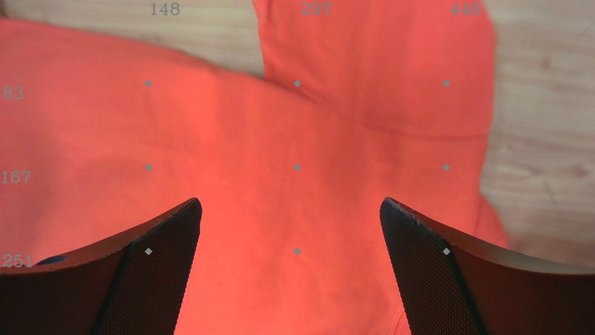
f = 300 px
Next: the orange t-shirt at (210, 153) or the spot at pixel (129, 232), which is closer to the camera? Weighing the orange t-shirt at (210, 153) against the spot at pixel (129, 232) for camera distance, the nearer is the spot at pixel (129, 232).
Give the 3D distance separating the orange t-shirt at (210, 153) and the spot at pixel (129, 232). The real-world distance between the orange t-shirt at (210, 153) and the spot at pixel (129, 232) is approximately 19.0 cm.
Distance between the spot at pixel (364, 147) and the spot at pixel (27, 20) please The distance from the spot at pixel (364, 147) to the spot at pixel (27, 20) is 36.5 cm.
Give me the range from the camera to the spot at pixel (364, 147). Looking through the camera, the spot at pixel (364, 147) is about 25.2 cm away.
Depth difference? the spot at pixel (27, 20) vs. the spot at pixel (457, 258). The distance from the camera to the spot at pixel (27, 20) exceeds that to the spot at pixel (457, 258) by 22.8 cm.
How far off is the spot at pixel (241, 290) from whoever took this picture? The spot at pixel (241, 290) has a depth from the camera of 29.9 cm.
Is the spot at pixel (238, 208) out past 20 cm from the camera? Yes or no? Yes
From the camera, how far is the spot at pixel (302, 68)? Measured from the camera, the spot at pixel (302, 68) is 25.3 cm away.
